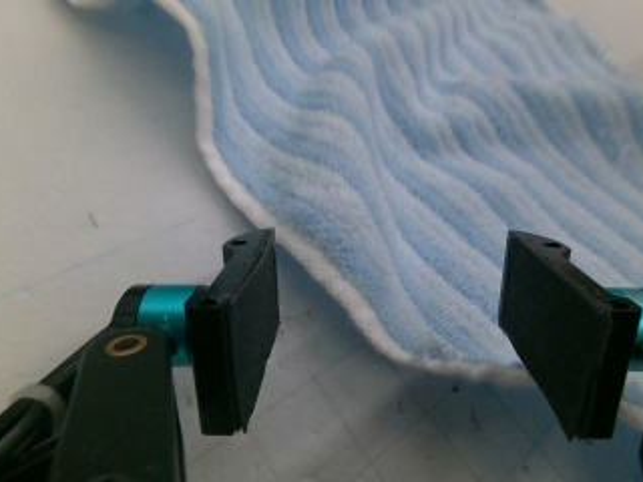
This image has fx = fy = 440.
the towel at pixel x=483, y=171 z distance from camera ... 158 mm.
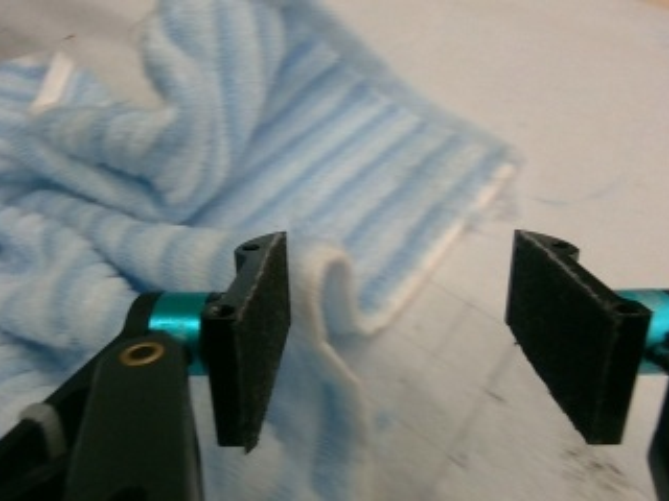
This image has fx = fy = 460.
the towel at pixel x=122, y=199 z distance from camera ... 171 mm.
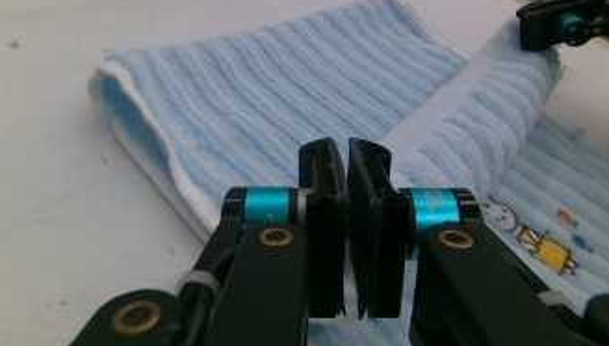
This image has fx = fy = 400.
pixel x=97, y=304 z distance from camera ... 138 mm.
